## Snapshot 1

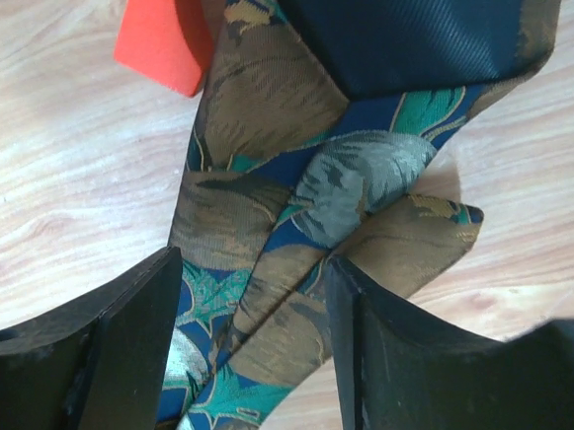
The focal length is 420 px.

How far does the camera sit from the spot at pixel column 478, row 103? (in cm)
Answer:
about 11.7 cm
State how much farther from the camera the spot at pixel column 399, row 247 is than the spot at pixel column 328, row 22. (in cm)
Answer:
about 5.0 cm
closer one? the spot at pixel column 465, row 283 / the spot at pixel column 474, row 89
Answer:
the spot at pixel column 474, row 89
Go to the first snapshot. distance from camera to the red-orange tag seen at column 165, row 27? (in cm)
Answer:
about 10.4 cm
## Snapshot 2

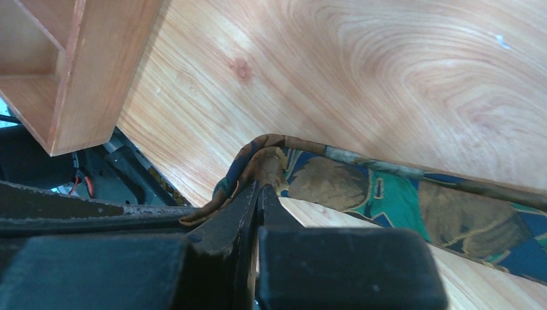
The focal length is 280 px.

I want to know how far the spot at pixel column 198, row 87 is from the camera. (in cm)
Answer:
about 18.9 cm
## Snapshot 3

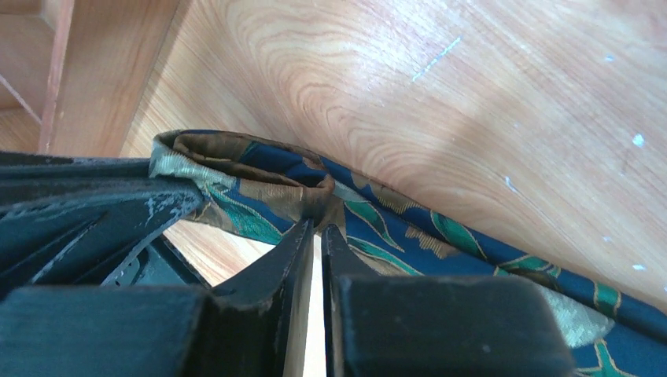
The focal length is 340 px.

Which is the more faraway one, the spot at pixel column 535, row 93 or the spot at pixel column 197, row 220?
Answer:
the spot at pixel column 197, row 220
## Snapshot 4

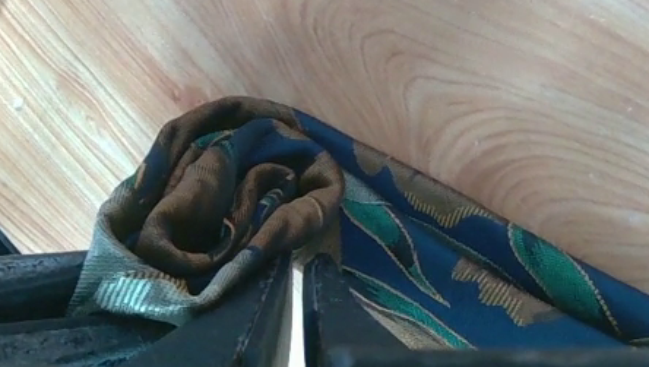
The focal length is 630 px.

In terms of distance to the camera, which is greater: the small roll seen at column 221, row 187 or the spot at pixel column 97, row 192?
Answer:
the spot at pixel column 97, row 192
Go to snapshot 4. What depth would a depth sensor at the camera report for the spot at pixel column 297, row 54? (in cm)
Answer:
about 14.8 cm
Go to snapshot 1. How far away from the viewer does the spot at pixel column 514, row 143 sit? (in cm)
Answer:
about 13.7 cm
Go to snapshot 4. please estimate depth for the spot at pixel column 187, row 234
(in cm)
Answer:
about 11.6 cm
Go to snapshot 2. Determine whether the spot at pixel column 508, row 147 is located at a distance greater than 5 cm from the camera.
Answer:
yes
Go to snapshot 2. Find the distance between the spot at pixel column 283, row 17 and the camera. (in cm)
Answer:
about 15.0 cm
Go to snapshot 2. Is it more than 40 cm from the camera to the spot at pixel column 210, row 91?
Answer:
no
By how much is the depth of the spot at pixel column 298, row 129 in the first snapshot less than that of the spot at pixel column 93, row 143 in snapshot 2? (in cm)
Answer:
11.7 cm
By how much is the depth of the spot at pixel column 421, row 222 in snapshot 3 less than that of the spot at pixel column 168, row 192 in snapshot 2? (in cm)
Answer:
9.6 cm
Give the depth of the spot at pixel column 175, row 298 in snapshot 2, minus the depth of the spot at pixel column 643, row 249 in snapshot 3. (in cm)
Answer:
-8.2 cm
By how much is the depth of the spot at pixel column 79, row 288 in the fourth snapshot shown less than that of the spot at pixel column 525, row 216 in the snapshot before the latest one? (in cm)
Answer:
3.1 cm
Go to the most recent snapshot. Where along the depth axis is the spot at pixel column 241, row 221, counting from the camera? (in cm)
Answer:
about 12.6 cm
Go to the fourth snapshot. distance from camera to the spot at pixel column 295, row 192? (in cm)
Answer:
about 14.1 cm
